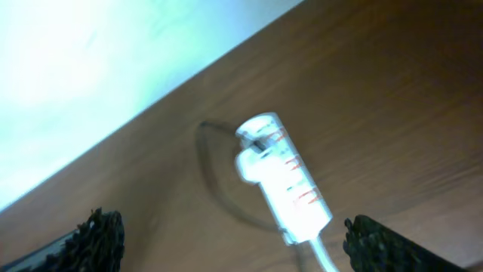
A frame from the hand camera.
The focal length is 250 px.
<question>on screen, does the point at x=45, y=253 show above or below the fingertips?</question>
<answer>below</answer>
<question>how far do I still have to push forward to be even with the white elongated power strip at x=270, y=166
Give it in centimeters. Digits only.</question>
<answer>24.2</answer>
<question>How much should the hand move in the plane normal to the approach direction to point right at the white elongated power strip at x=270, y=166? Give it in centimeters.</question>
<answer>4.5 right / 12.3 down</answer>
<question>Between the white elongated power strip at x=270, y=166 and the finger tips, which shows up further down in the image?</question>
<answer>the finger tips</answer>
